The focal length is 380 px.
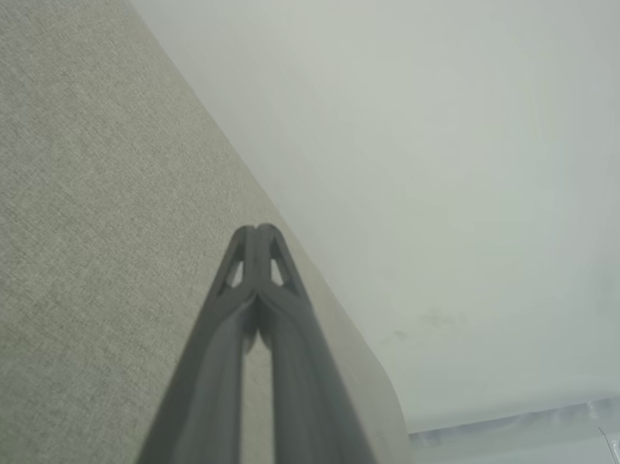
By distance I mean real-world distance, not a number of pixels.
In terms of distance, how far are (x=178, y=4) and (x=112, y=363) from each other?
1.712 ft

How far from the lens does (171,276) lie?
23.7 centimetres

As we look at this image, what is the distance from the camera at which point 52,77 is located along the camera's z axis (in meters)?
0.20

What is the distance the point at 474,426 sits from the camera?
3.940 feet

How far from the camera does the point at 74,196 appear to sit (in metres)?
0.19

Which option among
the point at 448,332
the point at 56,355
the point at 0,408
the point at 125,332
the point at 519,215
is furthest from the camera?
the point at 448,332

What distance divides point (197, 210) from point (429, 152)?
48.0cm

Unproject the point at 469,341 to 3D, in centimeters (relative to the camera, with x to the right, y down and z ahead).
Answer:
(38.6, 26.5, 96.5)

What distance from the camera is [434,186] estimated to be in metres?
0.69

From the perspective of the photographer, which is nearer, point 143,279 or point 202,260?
point 143,279

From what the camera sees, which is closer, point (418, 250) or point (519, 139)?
point (519, 139)

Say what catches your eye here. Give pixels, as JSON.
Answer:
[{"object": "white washing machine", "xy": [562, 452]}]

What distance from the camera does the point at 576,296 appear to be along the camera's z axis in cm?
86.3

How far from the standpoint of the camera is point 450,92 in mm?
590

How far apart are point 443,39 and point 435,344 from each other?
27.81 inches

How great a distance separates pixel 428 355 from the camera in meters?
1.00

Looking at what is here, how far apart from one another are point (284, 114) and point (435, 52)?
24.2cm

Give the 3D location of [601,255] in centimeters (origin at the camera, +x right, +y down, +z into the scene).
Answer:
(57.8, 4.6, 79.1)
